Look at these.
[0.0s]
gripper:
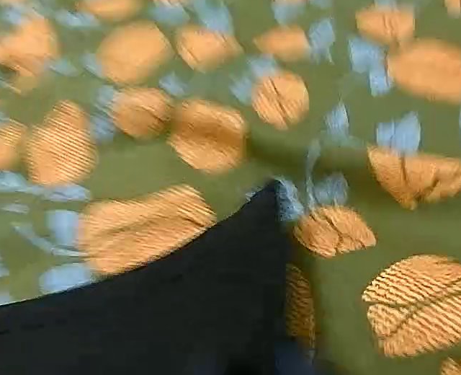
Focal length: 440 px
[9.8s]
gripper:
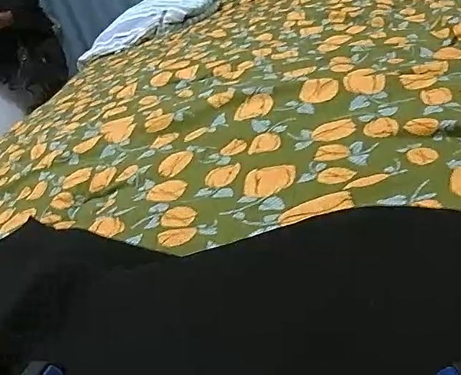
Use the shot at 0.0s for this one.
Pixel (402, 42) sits 20.4 centimetres from the camera.
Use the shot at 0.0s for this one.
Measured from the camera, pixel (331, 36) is 21.6 centimetres away.
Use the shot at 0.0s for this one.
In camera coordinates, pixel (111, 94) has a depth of 22.5 centimetres.
